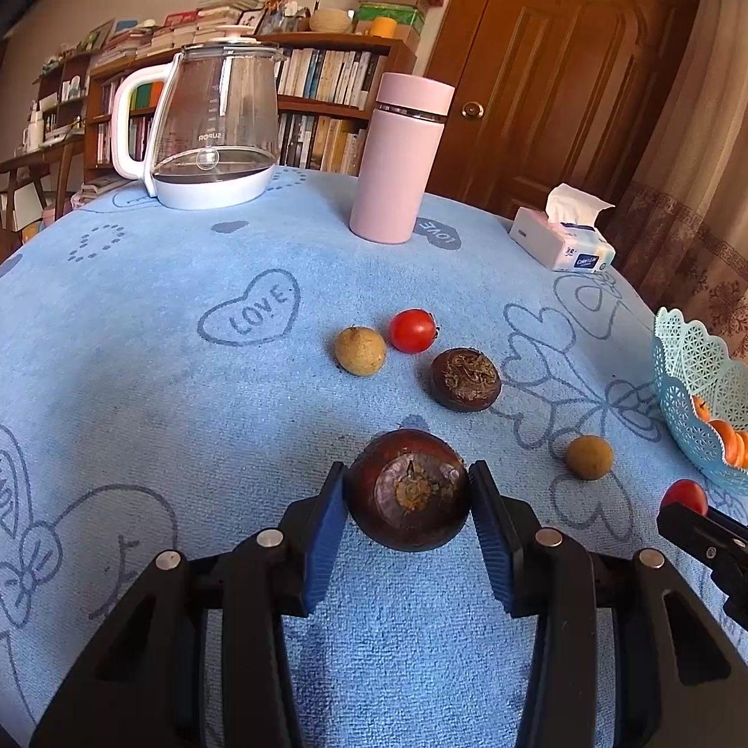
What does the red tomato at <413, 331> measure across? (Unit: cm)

2.8

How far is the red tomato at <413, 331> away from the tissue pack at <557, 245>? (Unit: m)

0.272

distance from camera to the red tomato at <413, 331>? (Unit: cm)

20.1

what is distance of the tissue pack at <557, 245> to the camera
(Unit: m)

0.367

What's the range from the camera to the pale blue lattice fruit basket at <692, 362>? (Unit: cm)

29.2

